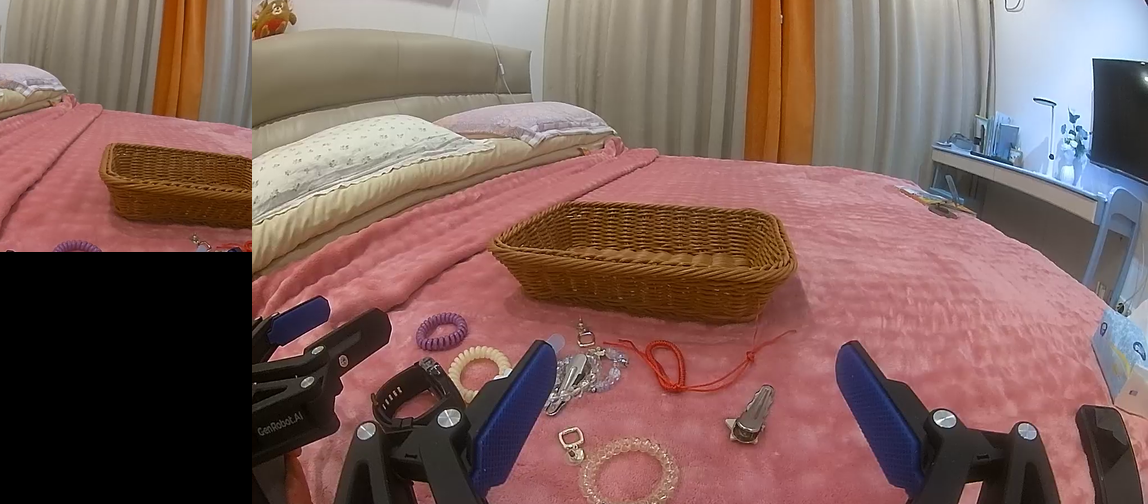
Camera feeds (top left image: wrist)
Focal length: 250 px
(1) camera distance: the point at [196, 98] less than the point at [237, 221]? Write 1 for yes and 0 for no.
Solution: 0
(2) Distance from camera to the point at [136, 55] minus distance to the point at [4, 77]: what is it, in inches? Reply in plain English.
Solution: The depth of the point at [136, 55] exceeds that of the point at [4, 77] by 47.3 in.
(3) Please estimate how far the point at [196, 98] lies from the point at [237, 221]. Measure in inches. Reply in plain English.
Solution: The 3D distance between the point at [196, 98] and the point at [237, 221] comes to 76.1 in.
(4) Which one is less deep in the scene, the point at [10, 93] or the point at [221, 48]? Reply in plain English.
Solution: From the camera's viewpoint, the closer of the point at [10, 93] and the point at [221, 48] is the point at [10, 93].
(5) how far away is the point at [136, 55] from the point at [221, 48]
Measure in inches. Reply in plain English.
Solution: The actual distance between the point at [221, 48] and the point at [136, 55] is close to 30.1 in.
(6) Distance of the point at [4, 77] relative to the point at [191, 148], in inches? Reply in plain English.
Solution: The estimated distance from the point at [4, 77] to the point at [191, 148] is 27.4 in.
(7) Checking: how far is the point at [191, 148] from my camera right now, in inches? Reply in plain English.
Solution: The distance between the lens and the point at [191, 148] is 29.0 in.
